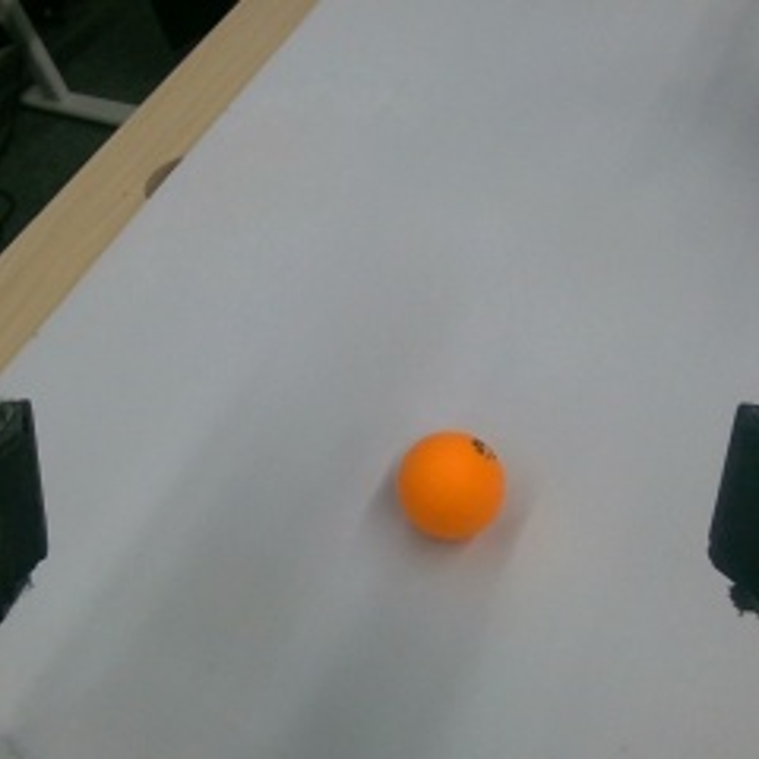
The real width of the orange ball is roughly 3.8 cm.
